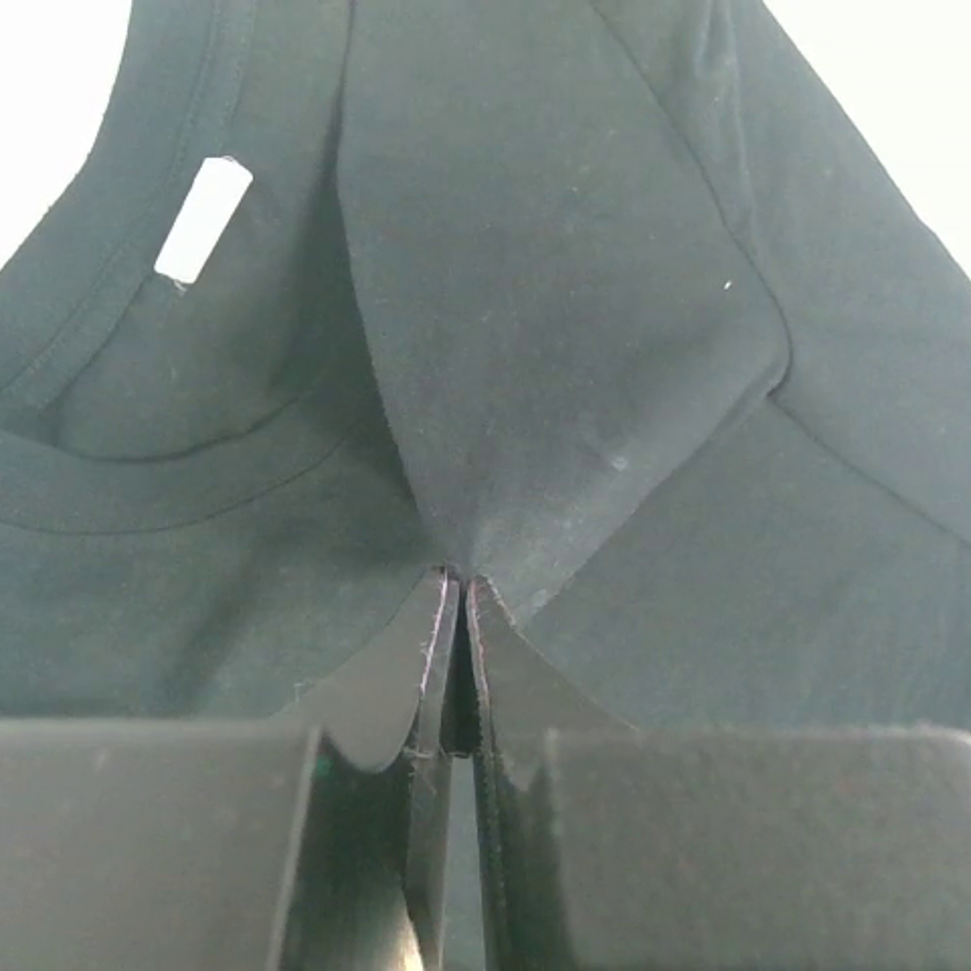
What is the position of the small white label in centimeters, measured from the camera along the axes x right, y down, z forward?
(-6.2, -7.9, 20.1)
